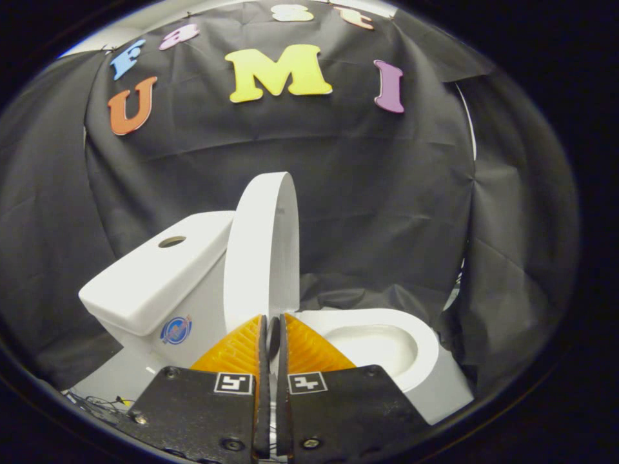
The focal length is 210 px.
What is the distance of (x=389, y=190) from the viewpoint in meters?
0.892

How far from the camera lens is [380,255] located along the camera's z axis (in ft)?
3.418

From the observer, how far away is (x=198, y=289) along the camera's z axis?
0.775 ft

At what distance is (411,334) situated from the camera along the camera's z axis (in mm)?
445

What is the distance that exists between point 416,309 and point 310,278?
67.8 centimetres

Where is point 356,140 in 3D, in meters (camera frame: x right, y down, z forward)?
(0.213, -0.435, 0.774)

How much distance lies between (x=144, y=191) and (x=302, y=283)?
1.020 m

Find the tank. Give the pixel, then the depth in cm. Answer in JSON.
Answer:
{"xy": [160, 274], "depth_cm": 18.4}

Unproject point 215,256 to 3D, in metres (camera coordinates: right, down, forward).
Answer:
(-0.141, 0.042, 0.291)

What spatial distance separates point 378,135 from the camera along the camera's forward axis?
0.765m

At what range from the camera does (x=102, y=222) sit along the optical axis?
0.692m

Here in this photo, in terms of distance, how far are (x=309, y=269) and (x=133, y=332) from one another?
0.988m

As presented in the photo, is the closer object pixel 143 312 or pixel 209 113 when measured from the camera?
pixel 143 312

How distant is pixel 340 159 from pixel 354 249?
0.502m

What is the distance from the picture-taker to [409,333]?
0.451 metres

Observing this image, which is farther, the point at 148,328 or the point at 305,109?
the point at 305,109

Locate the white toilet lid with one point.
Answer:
(262, 248)

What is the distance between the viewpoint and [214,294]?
279 mm

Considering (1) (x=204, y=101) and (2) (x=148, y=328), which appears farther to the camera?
(1) (x=204, y=101)
